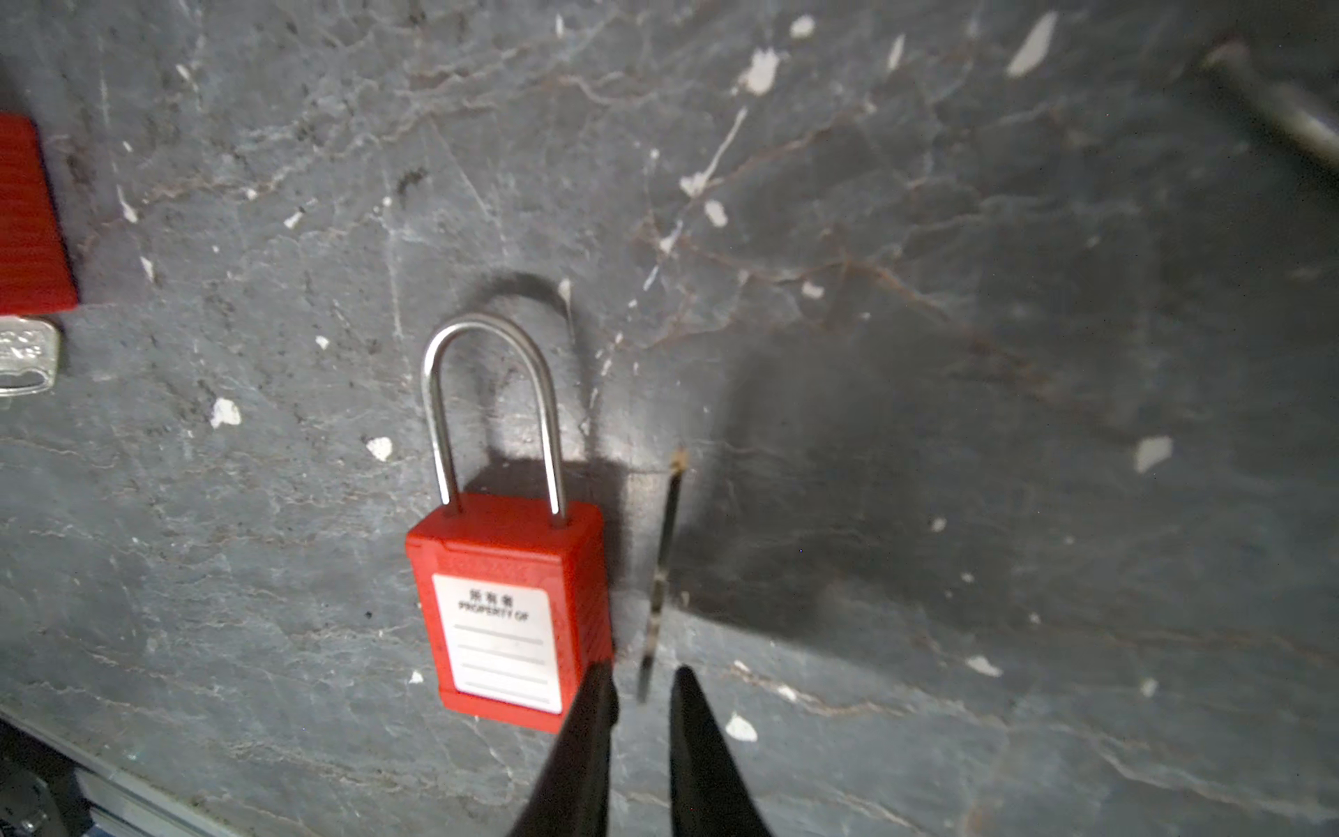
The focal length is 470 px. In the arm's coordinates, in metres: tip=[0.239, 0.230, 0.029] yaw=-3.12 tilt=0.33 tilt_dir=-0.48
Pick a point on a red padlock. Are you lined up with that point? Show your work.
Red padlock: pixel (511, 602)
Spot straight below the gripper: (659, 618)
Gap right in the picture ~ -0.027 m
Gap up in the picture ~ 0.014 m
Picture right, in the arm's axes = (cos(yaw), sin(yaw)) = (cos(-3.12), sin(-3.12)) = (-1.000, -0.022)
Picture up, in the arm's axes = (-sin(yaw), cos(yaw)) = (0.022, -1.000)
Move = gap right * picture right + gap up * picture up = -0.027 * (-1.000, -0.022) + 0.014 * (0.022, -1.000) = (0.027, -0.013) m
New position = tip + move = (0.239, 0.230) + (0.027, -0.013) = (0.266, 0.217) m
Length of the move = sqrt(0.027**2 + (-0.013)**2) = 0.030 m
Lined up (within 0.02 m)? 0.030 >= 0.02, so no
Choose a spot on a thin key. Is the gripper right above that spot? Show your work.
Thin key: pixel (661, 579)
Spot straight below the gripper: (659, 618)
Gap right in the picture ~ 0.000 m
Gap up in the picture ~ 0.010 m
Picture right, in the arm's axes = (cos(yaw), sin(yaw)) = (cos(-3.12), sin(-3.12)) = (-1.000, -0.022)
Picture up, in the arm's axes = (-sin(yaw), cos(yaw)) = (0.022, -1.000)
Move = gap right * picture right + gap up * picture up = 0.000 * (-1.000, -0.022) + 0.010 * (0.022, -1.000) = (0.000, -0.010) m
New position = tip + move = (0.239, 0.230) + (0.000, -0.010) = (0.239, 0.220) m
Length of the move = sqrt(0.000**2 + (-0.010)**2) = 0.010 m
Lined up (within 0.02 m)? 0.010 < 0.02, so yes
